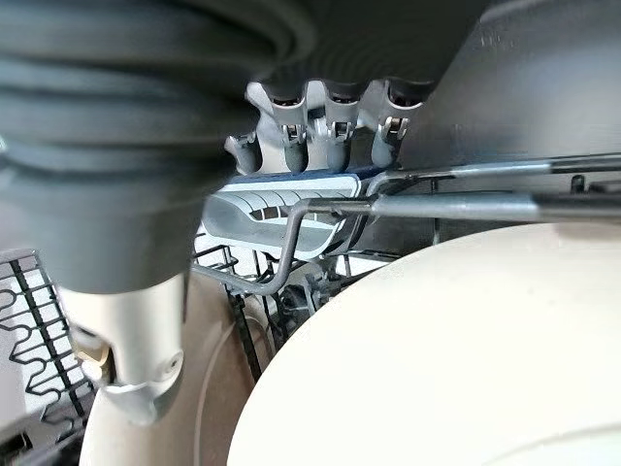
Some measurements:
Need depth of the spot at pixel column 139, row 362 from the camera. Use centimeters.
8.3
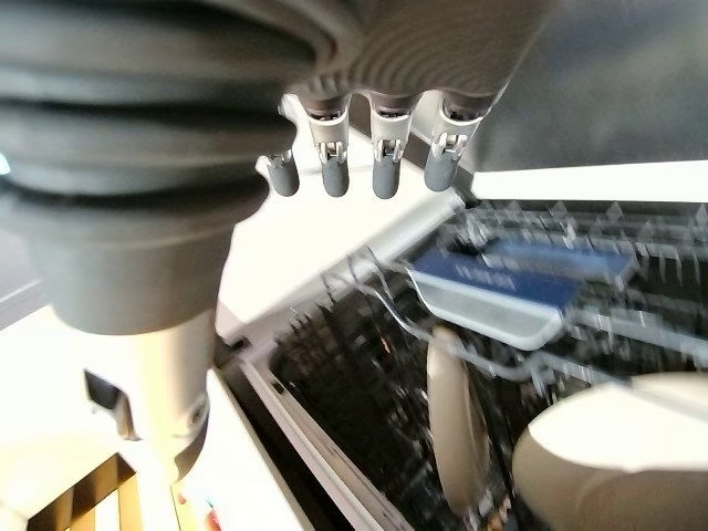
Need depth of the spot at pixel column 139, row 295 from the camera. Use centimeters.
6.4
